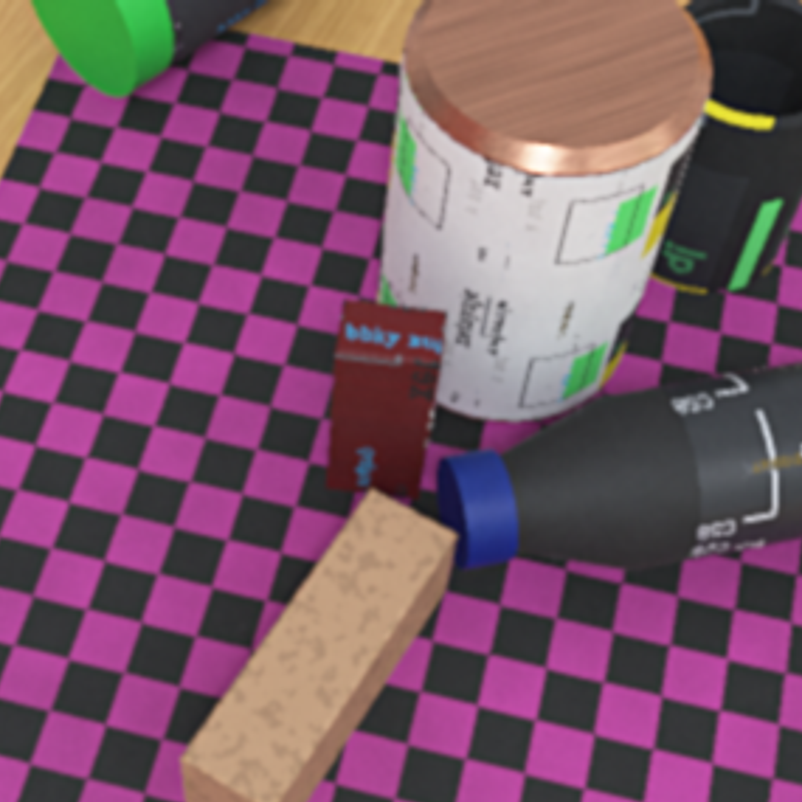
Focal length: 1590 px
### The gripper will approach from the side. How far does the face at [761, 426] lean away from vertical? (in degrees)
81

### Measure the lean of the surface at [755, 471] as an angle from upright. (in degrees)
53

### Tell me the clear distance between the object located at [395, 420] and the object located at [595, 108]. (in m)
0.014

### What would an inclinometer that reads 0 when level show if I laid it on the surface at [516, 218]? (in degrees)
90

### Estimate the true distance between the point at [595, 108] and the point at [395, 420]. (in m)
0.092

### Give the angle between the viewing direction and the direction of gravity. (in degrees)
35

